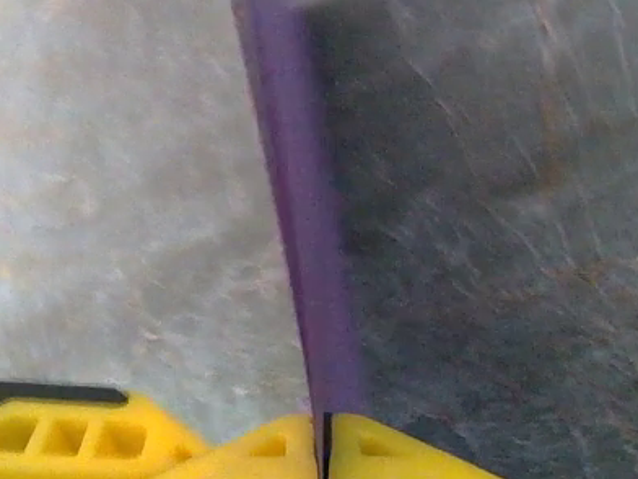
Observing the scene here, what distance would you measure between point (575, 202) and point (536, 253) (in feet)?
0.041

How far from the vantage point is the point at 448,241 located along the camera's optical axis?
0.134 m

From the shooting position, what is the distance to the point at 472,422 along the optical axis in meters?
0.134

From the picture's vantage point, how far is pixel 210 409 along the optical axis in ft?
0.714

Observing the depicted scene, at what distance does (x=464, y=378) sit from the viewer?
13.5cm

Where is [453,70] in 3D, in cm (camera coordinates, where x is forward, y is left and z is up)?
(12.8, -2.7, 3.4)

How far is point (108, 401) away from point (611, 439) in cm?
10.5

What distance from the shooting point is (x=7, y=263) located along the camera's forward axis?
1.274 ft

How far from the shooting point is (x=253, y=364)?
195mm

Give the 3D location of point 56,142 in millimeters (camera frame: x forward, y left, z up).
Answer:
(305, 126, 47)

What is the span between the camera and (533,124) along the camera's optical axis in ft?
0.381

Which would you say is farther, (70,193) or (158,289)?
(70,193)

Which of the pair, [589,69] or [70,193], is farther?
[70,193]

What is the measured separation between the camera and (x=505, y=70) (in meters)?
0.119

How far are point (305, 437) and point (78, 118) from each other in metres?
0.235

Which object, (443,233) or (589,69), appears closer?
(589,69)

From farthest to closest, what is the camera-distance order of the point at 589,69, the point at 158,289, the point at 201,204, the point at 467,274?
1. the point at 158,289
2. the point at 201,204
3. the point at 467,274
4. the point at 589,69

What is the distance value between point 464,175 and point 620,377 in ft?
0.155

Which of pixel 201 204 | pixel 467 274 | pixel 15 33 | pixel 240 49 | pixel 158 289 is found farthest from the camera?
pixel 15 33

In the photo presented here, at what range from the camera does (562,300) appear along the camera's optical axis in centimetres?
11.6

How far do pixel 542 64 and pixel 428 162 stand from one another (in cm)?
3.2

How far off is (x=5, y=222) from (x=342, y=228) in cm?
29.7

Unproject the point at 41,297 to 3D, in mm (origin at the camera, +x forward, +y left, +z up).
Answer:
(342, 148, -31)
